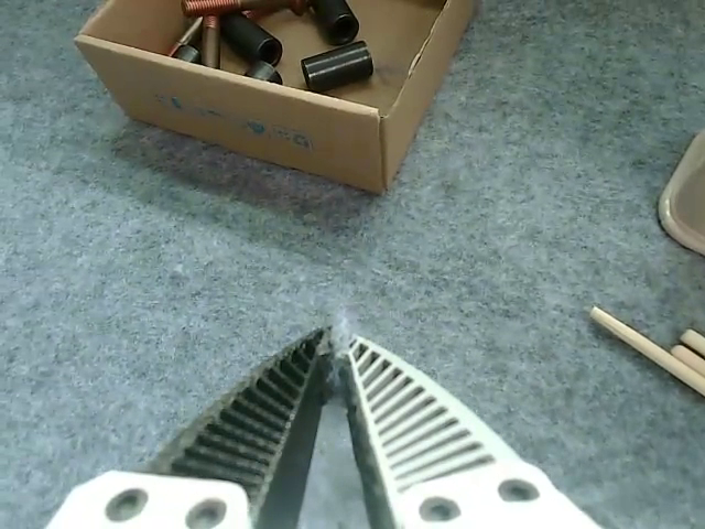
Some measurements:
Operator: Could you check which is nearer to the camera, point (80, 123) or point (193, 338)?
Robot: point (193, 338)
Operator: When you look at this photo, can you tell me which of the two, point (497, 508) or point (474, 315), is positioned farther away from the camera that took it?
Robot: point (474, 315)
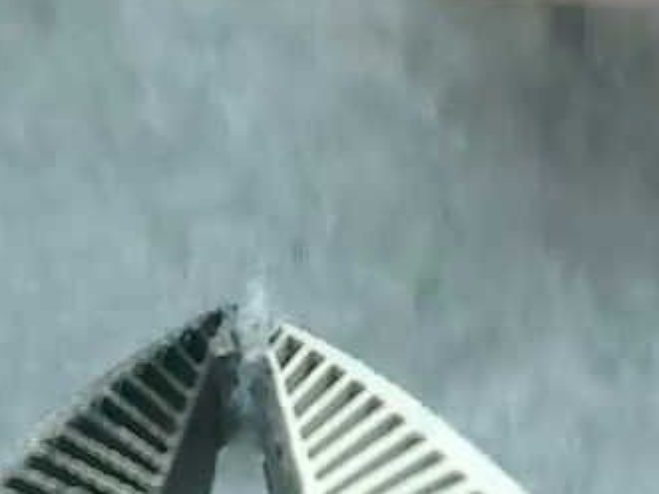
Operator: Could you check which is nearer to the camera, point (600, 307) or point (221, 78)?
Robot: point (600, 307)
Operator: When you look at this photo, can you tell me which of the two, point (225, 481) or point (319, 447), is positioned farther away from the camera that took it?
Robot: point (225, 481)
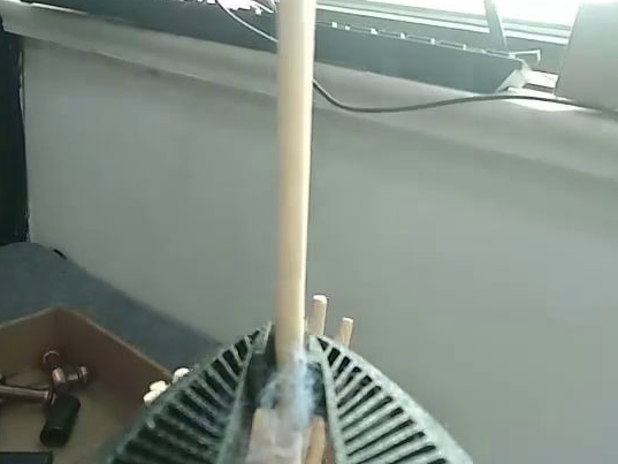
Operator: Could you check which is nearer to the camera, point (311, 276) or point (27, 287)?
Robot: point (311, 276)
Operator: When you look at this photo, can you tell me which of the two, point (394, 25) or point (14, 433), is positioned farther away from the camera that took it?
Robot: point (394, 25)
